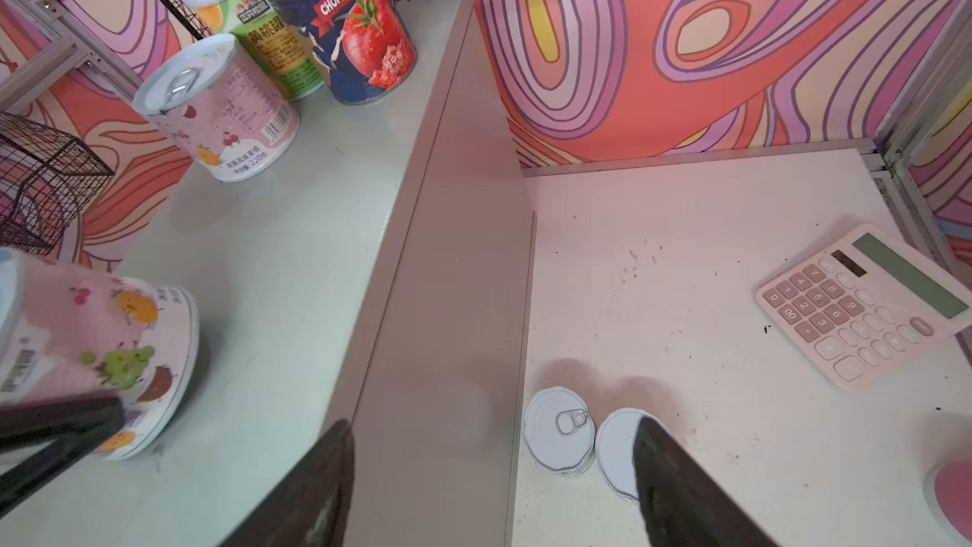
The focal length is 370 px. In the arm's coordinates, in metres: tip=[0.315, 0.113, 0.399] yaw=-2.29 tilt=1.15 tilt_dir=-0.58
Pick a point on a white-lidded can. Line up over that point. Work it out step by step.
White-lidded can: pixel (559, 425)
Where the gripper would land: (590, 514)
Gap right in the image ≈ -0.017 m
Gap up in the image ≈ 0.069 m
Image right, in the arm's axes = (cos(yaw), sin(yaw)) = (cos(-2.29), sin(-2.29)) = (-0.659, -0.752)
Image up, in the arm's axes = (-sin(yaw), cos(yaw)) = (0.752, -0.659)
Move = gap right · image right + gap up · image up = -0.017 · (-0.659, -0.752) + 0.069 · (0.752, -0.659) = (0.063, -0.033) m
New position = tip + move = (0.315, 0.113) + (0.063, -0.033) = (0.378, 0.080) m
Length of the move = √(0.063² + (-0.033)²) = 0.071 m
Lined up already (within 0.02 m)? 0.071 ≥ 0.02, so no
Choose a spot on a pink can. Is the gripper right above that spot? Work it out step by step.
Pink can: pixel (210, 100)
Where the gripper would land: (590, 514)
Gap right in the image ≈ -0.172 m
Gap up in the image ≈ 0.184 m
Image right, in the arm's axes = (cos(yaw), sin(yaw)) = (cos(-2.29), sin(-2.29)) = (-0.659, -0.752)
Image up, in the arm's axes = (-sin(yaw), cos(yaw)) = (0.752, -0.659)
Move = gap right · image right + gap up · image up = -0.172 · (-0.659, -0.752) + 0.184 · (0.752, -0.659) = (0.252, 0.008) m
New position = tip + move = (0.315, 0.113) + (0.252, 0.008) = (0.567, 0.121) m
Length of the move = √(0.252² + 0.008²) = 0.252 m
Lined up (within 0.02 m)? 0.252 ≥ 0.02, so no
